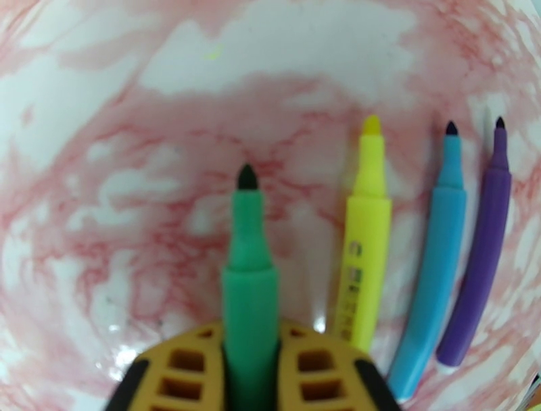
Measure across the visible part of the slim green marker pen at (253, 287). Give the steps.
Real size: about 1.3 cm
Opposite edges: (223, 288), (277, 287)
Size in pixels = sqrt((277 - 223)^2 + (288 - 287)^2) = 54 px
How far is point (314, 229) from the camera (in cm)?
9.2
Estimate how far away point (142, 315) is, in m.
0.092
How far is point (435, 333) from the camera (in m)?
0.084
